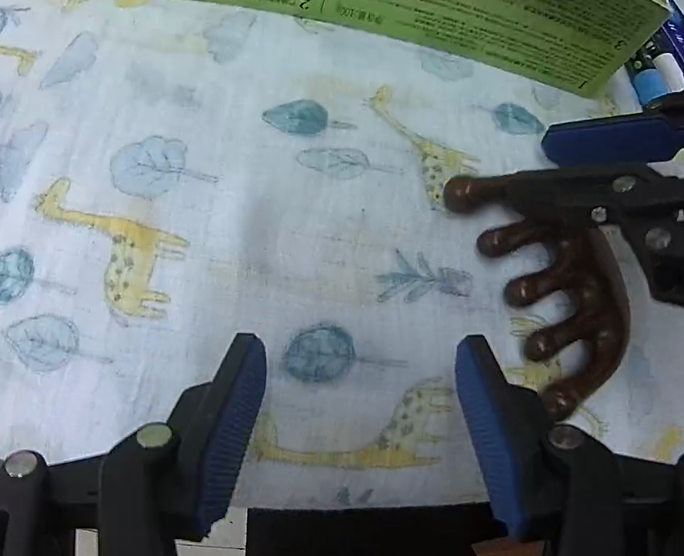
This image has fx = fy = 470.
Operator: how far the surface at (29, 161) from the surface at (261, 327)
Robot: 3.9 inches.
Operator: how far the surface at (51, 260) from the surface at (217, 282)
Robot: 2.1 inches.
Operator: how far the surface at (190, 507) from the surface at (180, 19)
Robot: 6.8 inches.
Operator: Range to the surface at (51, 260)?
Robot: 5.0 inches.
Operator: Going by depth from the camera, is the surface at (180, 19) the nearer one relative to the surface at (217, 282)? (Y/N)
Robot: N.
